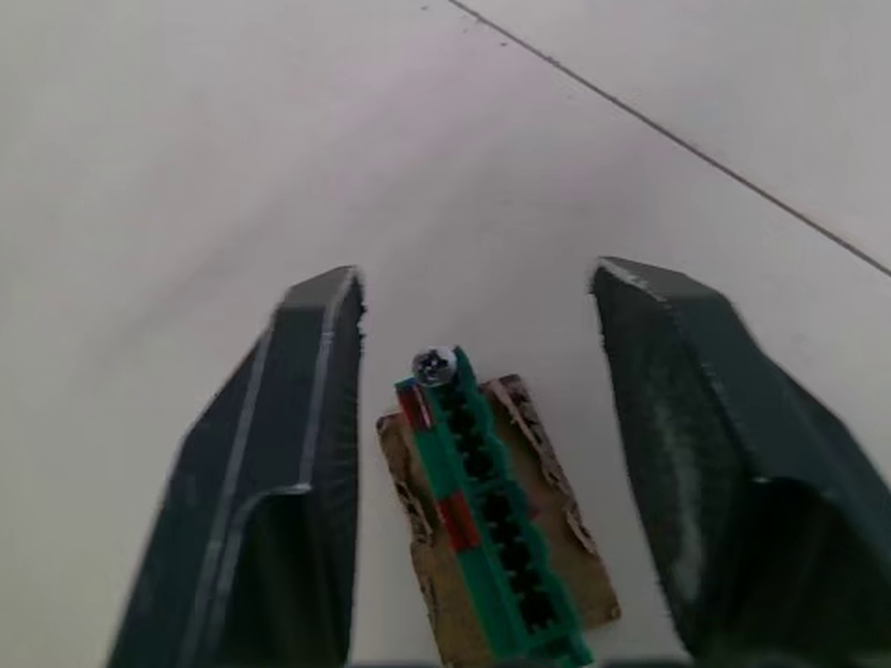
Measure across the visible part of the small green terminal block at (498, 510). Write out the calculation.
Real size ~ 1.3 cm
Endpoints: (448, 531), (527, 499)
Size in the image = sqrt((527 - 448)**2 + (531 - 499)**2) = 85 px
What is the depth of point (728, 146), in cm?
15.3
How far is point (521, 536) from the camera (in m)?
0.105
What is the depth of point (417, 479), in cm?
11.6
